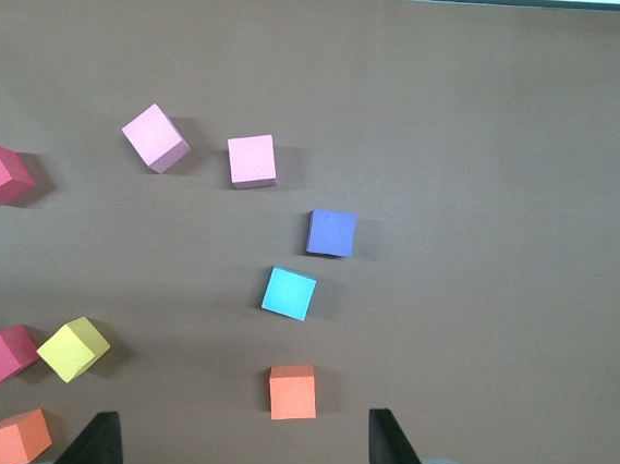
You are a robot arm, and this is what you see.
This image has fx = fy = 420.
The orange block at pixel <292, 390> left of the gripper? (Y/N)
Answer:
N
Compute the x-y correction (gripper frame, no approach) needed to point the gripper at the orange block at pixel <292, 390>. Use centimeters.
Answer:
right 4.1cm, down 16.4cm
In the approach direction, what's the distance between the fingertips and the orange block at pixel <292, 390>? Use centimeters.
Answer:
around 40.2cm
